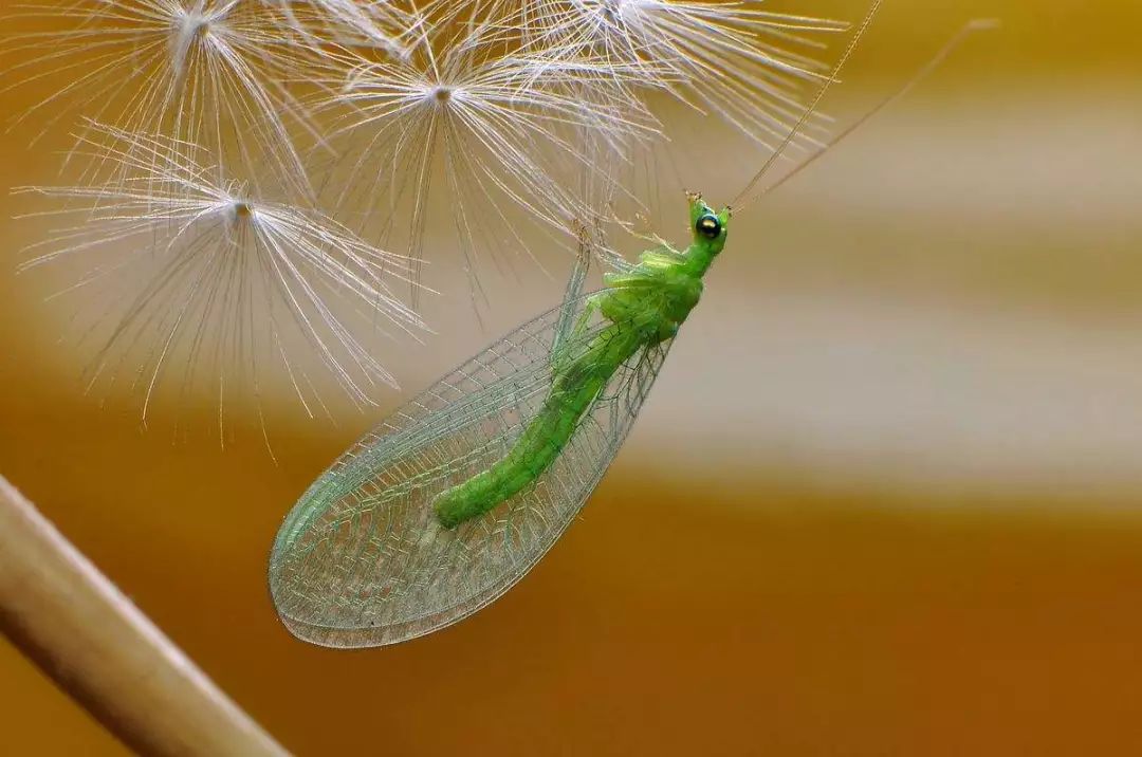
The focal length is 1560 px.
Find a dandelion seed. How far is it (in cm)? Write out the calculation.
Pixel: (220, 279)
Edges: (22, 189), (412, 333)
Size in the image = √((412 − 22)² + (333 − 189)²) = 416 px
Physical size ≈ 1.2 cm
Distance = focal length × physical size / size in the image = 1560 × 1.2 / 416 = 4.5 cm
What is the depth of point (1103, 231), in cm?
6.2
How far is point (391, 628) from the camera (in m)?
0.043
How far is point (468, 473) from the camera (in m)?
0.044
